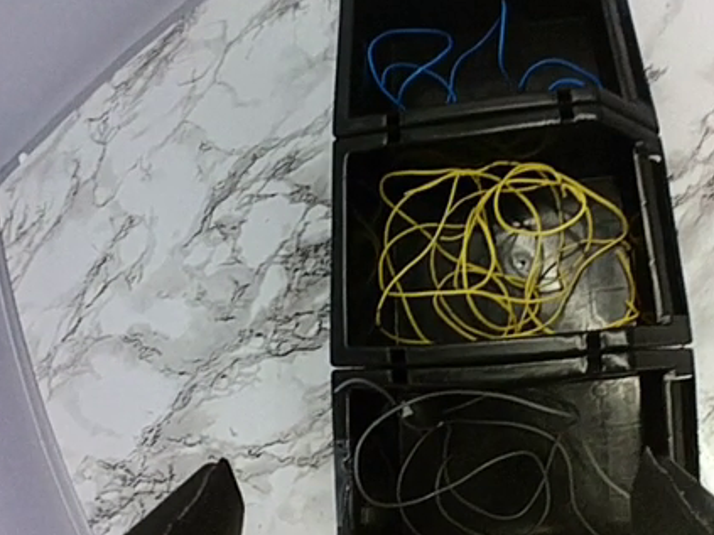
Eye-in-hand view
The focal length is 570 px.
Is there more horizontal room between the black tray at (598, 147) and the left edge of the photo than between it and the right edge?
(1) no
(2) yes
2
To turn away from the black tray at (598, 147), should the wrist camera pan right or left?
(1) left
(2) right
1
